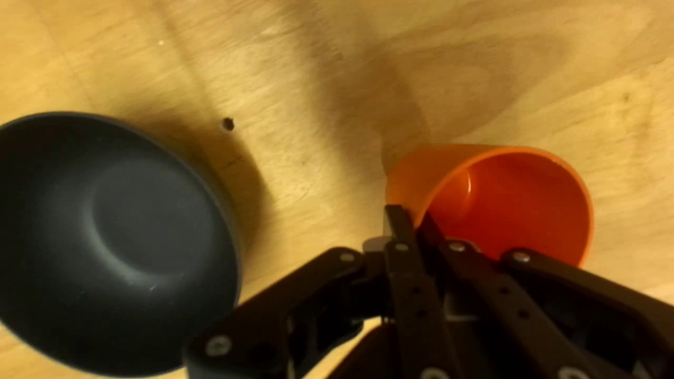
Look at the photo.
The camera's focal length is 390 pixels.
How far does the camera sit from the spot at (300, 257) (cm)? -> 29.0 centimetres.
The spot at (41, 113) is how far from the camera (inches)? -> 7.9 inches.
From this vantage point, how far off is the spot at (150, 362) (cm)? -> 26.1 centimetres.
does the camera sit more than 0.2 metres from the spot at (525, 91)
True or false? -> True.
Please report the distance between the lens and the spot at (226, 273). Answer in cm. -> 27.0 centimetres.
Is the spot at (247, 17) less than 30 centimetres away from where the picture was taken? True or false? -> True.
